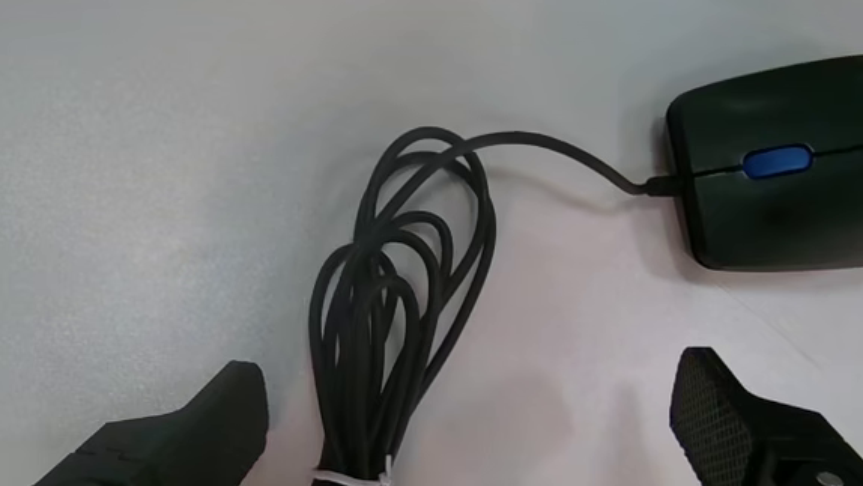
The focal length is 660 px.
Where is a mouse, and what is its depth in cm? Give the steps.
Location: (830, 151)
Endpoints: (818, 61), (848, 267)
Size in pixels = sqrt((848 - 818)**2 + (267 - 61)**2) = 208 px
True size ~ 5.9 cm
Depth = focal length * true size / size in pixels = 660 * 5.9 / 208 = 18.7 cm
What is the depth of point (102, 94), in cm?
16.3
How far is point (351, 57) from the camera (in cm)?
17.7
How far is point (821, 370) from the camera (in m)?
0.197
